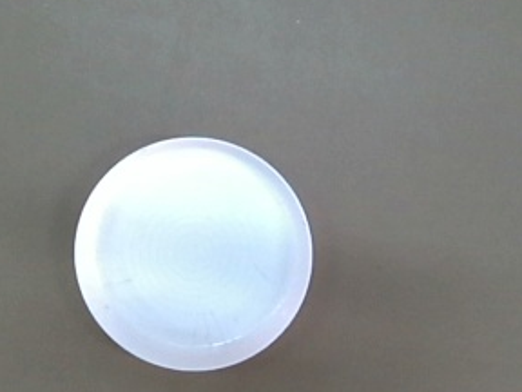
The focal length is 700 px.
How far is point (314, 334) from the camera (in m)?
0.57
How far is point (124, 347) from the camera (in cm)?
56.0
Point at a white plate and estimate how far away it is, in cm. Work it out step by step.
Pixel: (193, 247)
Opposite edges: (75, 254), (310, 254)
Size in the image = 310 - 75 = 235 px
Actual size ~ 18.4 cm
Depth = focal length * actual size / size in the image = 700 * 18.4 / 235 = 54.8 cm
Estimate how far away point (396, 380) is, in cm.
57.7
